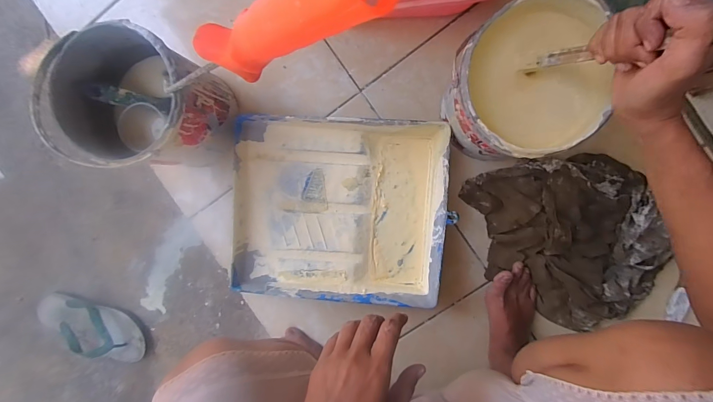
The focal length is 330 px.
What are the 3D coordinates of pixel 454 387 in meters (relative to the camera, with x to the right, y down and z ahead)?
(0.139, 0.264, 0.466)

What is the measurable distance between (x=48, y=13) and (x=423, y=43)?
2.368ft

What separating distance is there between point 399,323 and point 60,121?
0.502 meters

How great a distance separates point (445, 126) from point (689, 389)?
385 millimetres

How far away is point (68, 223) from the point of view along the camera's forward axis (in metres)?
0.686

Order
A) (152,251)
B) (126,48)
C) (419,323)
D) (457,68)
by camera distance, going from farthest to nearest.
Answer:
(152,251), (419,323), (126,48), (457,68)

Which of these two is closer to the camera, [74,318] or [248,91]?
[248,91]

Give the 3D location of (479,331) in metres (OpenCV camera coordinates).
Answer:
(0.217, 0.230, 0.582)

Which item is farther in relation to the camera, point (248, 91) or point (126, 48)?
point (248, 91)

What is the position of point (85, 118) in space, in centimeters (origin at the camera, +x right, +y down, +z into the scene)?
(-38.7, -11.8, 47.1)

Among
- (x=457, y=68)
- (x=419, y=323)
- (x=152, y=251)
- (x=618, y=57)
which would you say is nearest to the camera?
(x=618, y=57)

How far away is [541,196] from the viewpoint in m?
0.542

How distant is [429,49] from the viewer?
55.3 cm

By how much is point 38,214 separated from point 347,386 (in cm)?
81.5

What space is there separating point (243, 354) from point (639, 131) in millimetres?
396

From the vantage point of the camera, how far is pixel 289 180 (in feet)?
1.803

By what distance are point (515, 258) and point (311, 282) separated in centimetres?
34.6

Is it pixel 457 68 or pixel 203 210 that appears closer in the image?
pixel 457 68

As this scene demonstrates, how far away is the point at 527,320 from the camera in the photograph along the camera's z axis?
0.552 metres

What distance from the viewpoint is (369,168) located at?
558 millimetres

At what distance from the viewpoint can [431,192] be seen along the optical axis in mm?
545

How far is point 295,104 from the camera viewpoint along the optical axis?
58.6 centimetres

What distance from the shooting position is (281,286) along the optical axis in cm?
55.4
